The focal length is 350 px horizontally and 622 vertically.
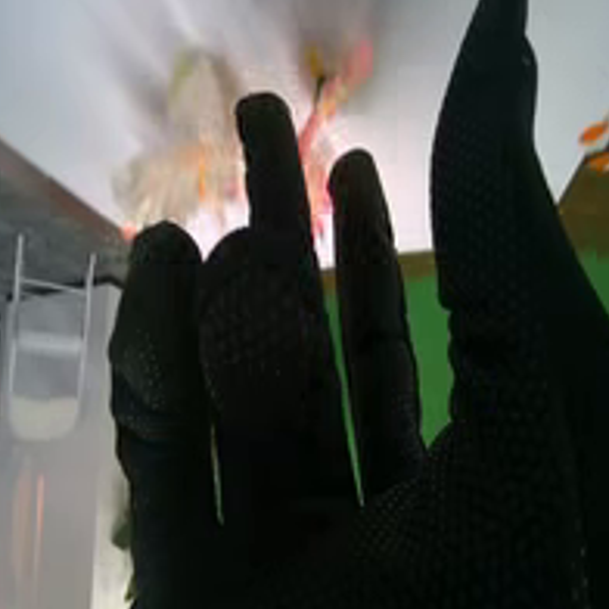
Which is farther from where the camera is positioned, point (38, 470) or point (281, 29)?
point (38, 470)

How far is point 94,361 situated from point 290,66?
2.946m

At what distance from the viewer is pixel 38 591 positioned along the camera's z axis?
95.99 inches

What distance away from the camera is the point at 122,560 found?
2.682 m

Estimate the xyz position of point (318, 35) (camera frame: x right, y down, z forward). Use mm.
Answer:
(5, -60, 139)

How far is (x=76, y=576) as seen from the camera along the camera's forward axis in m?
2.428

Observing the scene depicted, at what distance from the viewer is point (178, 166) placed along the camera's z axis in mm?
153

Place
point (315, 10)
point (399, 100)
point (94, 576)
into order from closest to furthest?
1. point (315, 10)
2. point (399, 100)
3. point (94, 576)

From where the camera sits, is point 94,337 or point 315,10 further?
point 94,337

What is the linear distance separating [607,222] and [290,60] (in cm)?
25.6

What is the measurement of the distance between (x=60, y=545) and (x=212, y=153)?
119.98 inches

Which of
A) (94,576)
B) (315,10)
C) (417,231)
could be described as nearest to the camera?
(315,10)

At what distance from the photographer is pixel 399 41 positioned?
14.2 centimetres

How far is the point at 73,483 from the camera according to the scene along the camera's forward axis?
99.10 inches

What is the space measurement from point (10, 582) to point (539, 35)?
3430 millimetres

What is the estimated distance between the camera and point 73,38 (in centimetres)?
13.8

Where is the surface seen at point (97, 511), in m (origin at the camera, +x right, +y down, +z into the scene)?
(-1.515, 0.852, 2.532)

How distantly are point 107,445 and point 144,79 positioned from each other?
9.642ft

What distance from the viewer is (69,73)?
0.151 meters

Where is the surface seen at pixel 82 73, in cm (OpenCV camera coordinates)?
(-9.6, -5.6, 15.1)

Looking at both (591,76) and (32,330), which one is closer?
(591,76)

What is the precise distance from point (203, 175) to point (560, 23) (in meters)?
0.148

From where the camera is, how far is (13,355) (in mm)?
2538
